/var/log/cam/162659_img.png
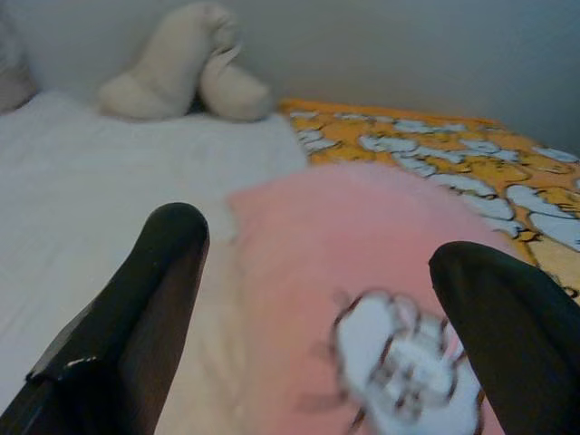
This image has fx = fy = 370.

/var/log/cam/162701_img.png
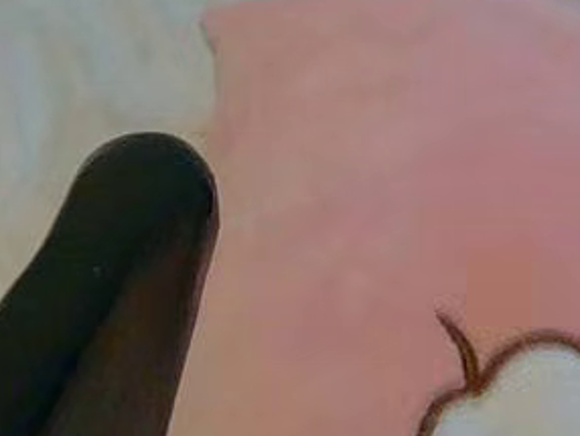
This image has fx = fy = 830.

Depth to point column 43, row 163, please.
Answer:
44.2 centimeters
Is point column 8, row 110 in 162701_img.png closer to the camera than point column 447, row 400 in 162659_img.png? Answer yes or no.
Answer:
No
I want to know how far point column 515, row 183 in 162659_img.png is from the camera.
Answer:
83.2 centimeters
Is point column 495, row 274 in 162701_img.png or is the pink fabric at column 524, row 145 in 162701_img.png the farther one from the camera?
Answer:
The pink fabric at column 524, row 145 in 162701_img.png
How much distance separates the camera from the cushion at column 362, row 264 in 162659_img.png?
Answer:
24.3 centimeters
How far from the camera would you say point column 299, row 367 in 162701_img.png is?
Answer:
16.1 centimeters
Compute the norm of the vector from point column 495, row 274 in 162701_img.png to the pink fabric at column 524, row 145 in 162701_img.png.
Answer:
5.2 centimeters
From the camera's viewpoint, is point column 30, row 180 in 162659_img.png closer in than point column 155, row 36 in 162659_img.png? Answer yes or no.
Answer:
Yes
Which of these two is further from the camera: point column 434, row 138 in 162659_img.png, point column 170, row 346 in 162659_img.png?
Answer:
Point column 434, row 138 in 162659_img.png
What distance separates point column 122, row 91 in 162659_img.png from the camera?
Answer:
101.4 centimeters
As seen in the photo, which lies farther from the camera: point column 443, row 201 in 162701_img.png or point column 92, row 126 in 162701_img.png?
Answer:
Point column 92, row 126 in 162701_img.png
